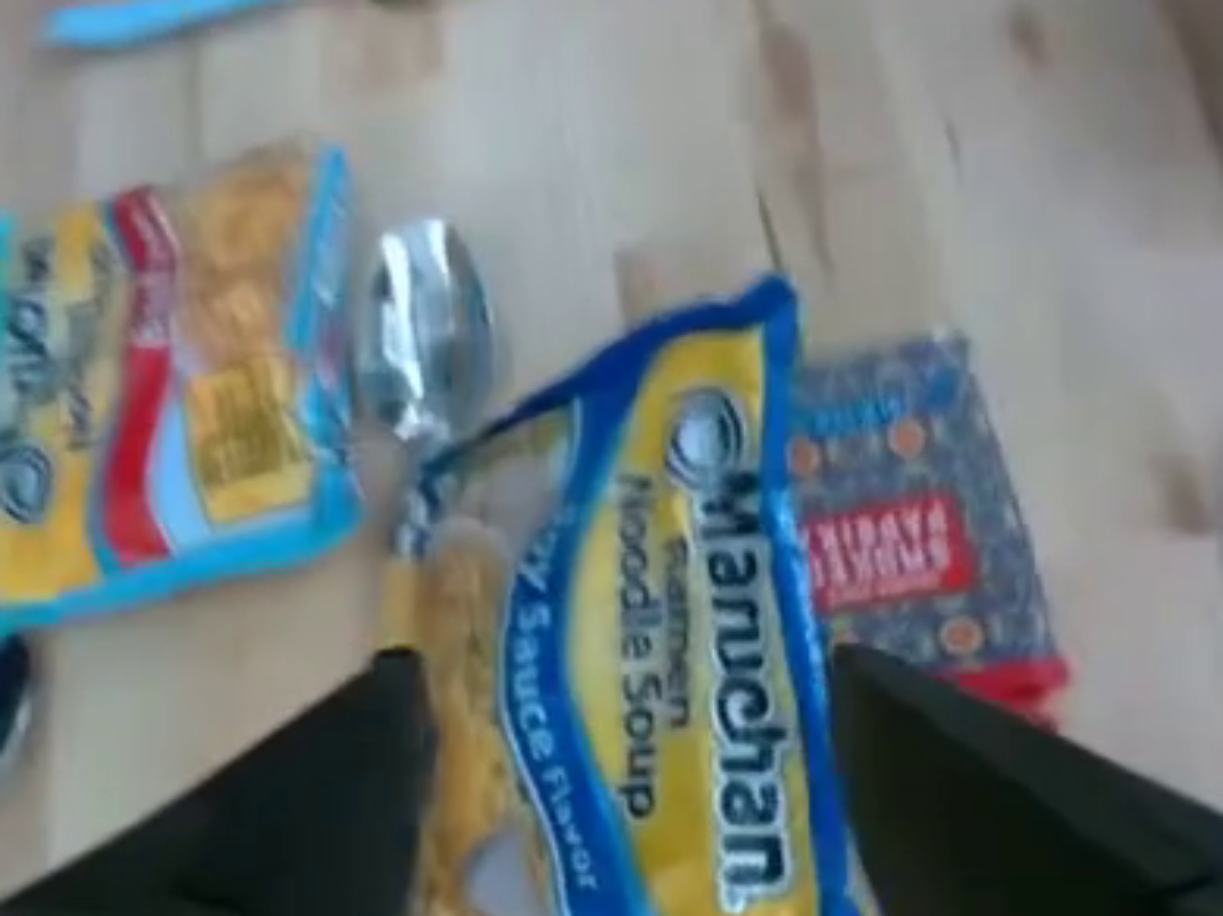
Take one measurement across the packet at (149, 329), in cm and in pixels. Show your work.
True span: about 11.8 cm
Opposite edges: (144, 186), (160, 593)
Span in pixels = sqrt((160 - 144)^2 + (593 - 186)^2) = 407 px
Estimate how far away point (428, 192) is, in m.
0.316
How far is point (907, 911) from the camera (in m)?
0.098
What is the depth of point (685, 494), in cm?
20.5
